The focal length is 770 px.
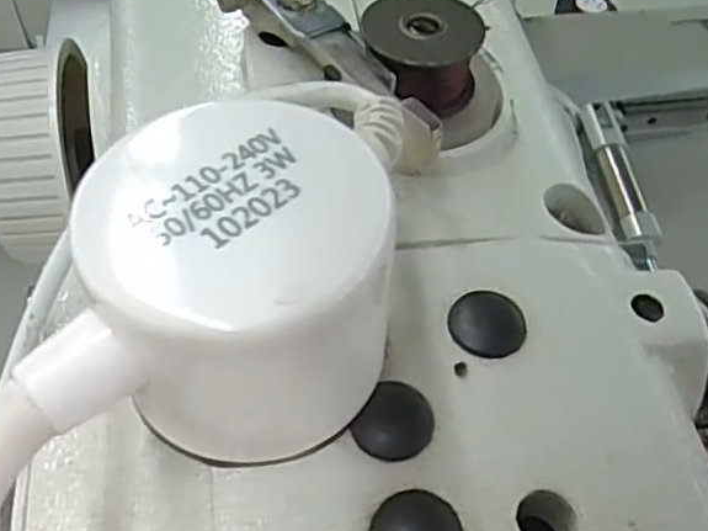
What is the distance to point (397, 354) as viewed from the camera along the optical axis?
4.70 inches

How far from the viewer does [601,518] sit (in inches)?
4.10

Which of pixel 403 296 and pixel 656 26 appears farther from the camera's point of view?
pixel 656 26

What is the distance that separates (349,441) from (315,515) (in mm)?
12

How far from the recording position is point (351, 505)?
10.4cm

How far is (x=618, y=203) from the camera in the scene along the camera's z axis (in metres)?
0.371

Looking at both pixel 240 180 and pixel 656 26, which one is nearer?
pixel 240 180

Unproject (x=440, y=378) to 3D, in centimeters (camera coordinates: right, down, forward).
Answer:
(1.3, 1.7, 11.7)

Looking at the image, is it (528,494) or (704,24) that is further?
(704,24)

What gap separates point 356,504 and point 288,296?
0.035m

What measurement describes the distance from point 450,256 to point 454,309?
1.1 centimetres

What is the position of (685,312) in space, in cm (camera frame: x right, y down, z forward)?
(5.7, 0.8, 13.2)

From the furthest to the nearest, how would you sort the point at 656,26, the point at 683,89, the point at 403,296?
the point at 656,26
the point at 683,89
the point at 403,296

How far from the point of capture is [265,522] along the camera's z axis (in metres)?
0.102

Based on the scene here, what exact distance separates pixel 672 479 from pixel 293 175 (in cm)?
6.7

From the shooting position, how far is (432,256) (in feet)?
0.432

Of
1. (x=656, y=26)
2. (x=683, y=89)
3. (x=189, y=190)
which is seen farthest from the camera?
(x=656, y=26)

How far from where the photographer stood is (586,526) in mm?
104

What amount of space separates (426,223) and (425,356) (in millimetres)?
28

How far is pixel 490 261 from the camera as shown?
0.132 metres

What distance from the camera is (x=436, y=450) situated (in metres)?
0.110

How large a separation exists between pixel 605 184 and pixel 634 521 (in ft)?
0.973

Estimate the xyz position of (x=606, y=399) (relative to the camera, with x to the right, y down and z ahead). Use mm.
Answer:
(38, 20, 115)
